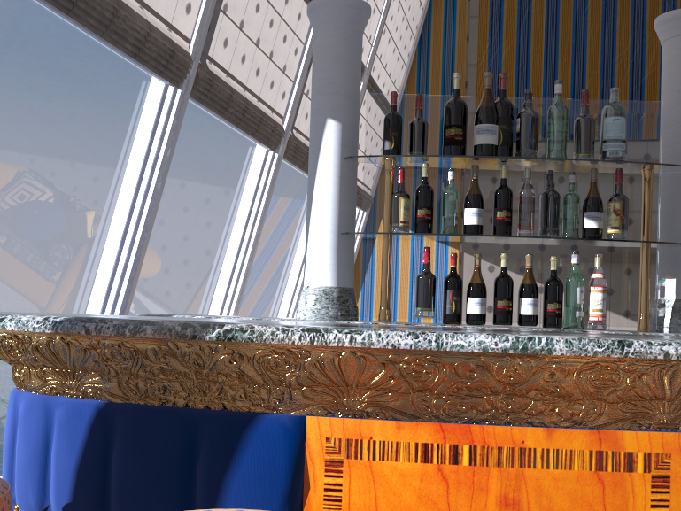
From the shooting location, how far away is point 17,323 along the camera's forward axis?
1.55m

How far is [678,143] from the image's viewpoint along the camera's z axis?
2740 millimetres

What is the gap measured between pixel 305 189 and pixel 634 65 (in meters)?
22.3

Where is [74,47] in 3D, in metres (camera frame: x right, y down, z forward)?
(-8.40, -6.57, 25.31)

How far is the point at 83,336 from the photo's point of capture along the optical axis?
1.49 m

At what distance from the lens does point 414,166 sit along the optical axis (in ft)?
9.09

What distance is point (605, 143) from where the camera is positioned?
2641 millimetres

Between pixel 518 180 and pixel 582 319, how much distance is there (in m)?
0.54

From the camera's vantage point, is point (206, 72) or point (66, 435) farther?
point (206, 72)

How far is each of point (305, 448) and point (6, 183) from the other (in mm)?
24274

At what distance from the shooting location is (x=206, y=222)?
27.4m

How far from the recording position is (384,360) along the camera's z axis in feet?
4.48

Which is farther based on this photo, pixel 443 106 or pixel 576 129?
pixel 443 106

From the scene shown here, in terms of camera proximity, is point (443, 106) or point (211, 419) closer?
point (211, 419)

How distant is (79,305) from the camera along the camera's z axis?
2468cm

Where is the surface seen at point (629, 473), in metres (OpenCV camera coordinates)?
(0.52, 0.39, 1.38)

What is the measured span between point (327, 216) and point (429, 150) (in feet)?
1.43

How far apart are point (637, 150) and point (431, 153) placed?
722 mm

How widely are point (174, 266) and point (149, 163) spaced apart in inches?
914

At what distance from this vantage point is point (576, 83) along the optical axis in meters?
7.74

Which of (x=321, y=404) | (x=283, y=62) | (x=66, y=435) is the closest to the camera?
(x=321, y=404)

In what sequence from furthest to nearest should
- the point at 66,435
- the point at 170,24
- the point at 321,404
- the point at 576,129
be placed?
the point at 170,24 → the point at 576,129 → the point at 66,435 → the point at 321,404

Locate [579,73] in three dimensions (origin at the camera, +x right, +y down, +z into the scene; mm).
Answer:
(2341, -1783, 7741)
